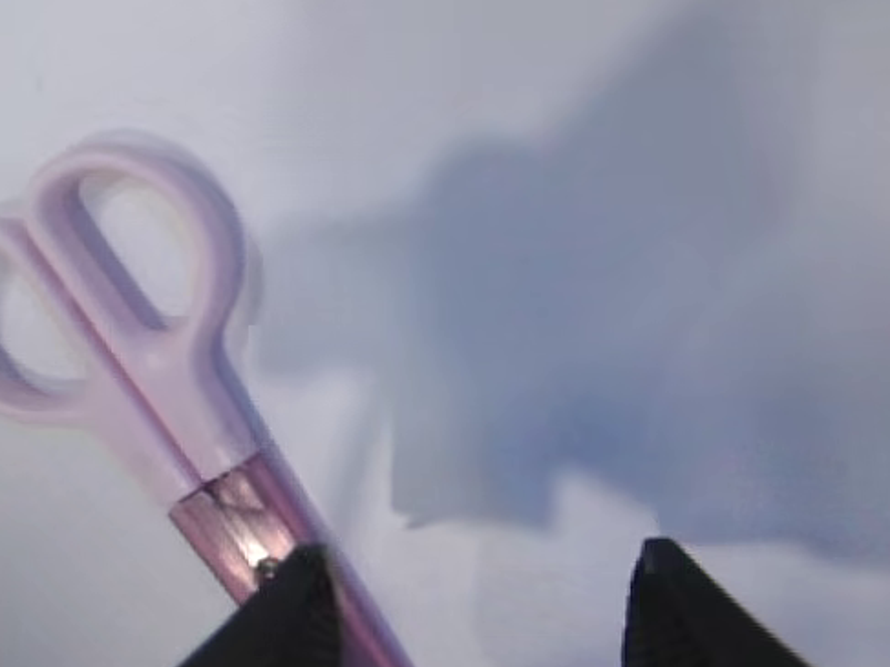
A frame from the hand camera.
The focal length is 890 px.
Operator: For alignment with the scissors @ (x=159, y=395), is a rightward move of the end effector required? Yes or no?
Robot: No.
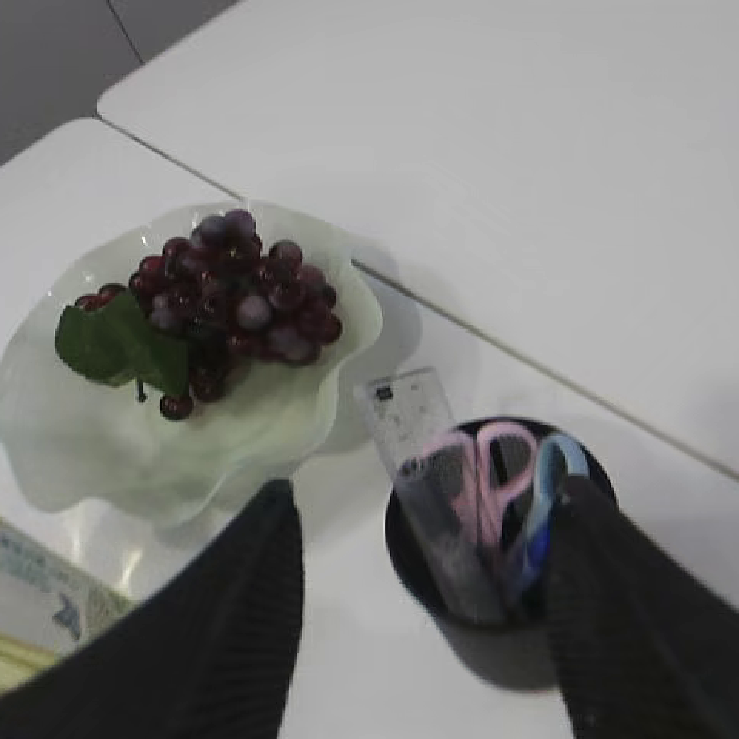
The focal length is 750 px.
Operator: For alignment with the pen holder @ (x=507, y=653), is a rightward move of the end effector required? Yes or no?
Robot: Yes.
